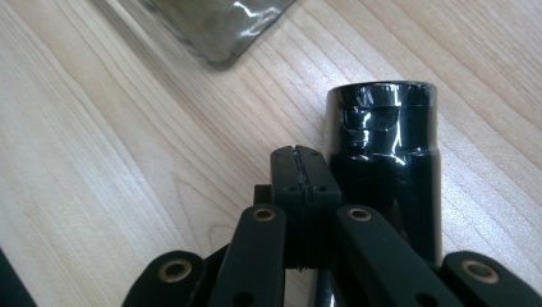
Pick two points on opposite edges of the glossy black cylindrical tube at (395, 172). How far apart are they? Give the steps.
Real size ≈ 3.1 cm
Opposite edges: (332, 172), (439, 172)
Size in the image = 439 - 332 = 107 px
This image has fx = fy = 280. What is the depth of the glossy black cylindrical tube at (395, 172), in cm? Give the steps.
Distance = focal length * real size / size in the image = 280 * 3.1 / 107 = 8.1 cm
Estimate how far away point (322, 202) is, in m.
0.07
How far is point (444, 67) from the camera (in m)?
0.12
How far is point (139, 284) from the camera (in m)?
0.05
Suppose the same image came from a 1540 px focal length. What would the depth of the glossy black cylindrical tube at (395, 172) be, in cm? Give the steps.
Distance = focal length * real size / size in the image = 1540 * 3.1 / 107 = 44.6 cm
